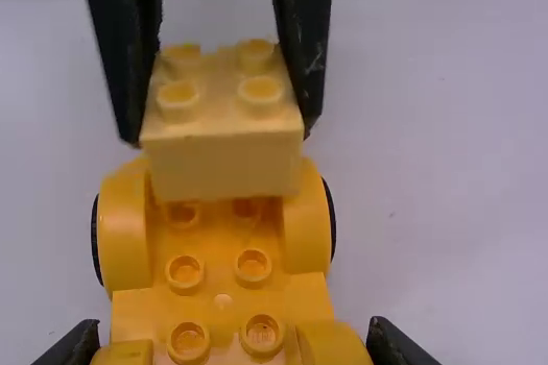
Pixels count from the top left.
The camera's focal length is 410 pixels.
Estimate how much forward motion is left before the fingertips draw level with the pale block at [225, 152]. No need to be exact.

about 1 cm

Move the jaws to point at the pale block at [225, 152]: how far each way? No need to be exact.

left 0 cm, up 4 cm

